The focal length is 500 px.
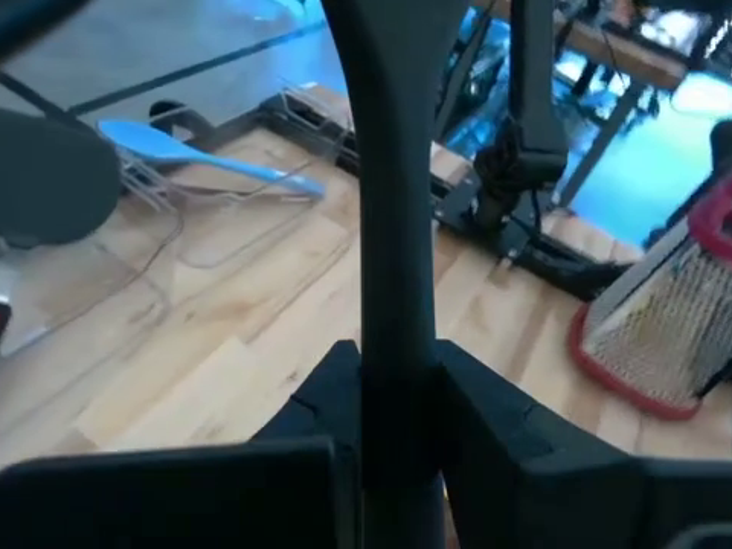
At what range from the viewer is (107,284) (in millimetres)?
486

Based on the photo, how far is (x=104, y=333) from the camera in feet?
1.469

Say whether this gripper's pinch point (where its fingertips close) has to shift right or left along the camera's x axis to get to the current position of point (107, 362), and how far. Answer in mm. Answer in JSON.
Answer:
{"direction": "left", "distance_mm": 236}

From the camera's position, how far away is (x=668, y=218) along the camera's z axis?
7.794 ft

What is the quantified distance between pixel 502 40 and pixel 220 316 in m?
2.217

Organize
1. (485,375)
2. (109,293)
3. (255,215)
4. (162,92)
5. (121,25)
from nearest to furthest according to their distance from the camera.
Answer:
1. (485,375)
2. (109,293)
3. (255,215)
4. (162,92)
5. (121,25)

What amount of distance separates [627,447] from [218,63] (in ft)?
8.859

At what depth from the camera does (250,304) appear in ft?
1.671

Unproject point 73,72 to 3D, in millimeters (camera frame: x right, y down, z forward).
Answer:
(-1337, -924, 2242)

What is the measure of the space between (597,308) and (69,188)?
0.546m

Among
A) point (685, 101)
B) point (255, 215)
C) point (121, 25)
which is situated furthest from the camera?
point (121, 25)

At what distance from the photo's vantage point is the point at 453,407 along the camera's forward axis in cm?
8.0

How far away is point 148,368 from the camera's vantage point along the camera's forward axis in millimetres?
434

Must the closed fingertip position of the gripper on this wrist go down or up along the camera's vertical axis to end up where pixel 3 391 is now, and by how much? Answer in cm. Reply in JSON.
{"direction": "down", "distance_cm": 7.3}

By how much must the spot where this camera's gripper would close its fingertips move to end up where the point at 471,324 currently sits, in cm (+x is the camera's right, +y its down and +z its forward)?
(11.0, 3.6, 45.2)

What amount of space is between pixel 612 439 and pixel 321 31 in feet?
10.895

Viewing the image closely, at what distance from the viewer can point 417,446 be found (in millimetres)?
84

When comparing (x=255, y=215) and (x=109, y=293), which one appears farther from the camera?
(x=255, y=215)

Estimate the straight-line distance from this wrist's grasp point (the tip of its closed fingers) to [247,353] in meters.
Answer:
0.384

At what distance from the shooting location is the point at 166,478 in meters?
0.035

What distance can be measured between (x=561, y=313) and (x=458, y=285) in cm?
13.4

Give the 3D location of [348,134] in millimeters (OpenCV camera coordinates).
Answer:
(-27, -213, 757)

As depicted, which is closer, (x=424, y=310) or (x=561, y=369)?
(x=424, y=310)

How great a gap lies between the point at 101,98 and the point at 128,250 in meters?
2.011

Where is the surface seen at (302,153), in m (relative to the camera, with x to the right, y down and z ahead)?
(-0.093, -0.176, 0.720)

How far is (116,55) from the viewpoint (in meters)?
2.434

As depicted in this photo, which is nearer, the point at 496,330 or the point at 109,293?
the point at 109,293
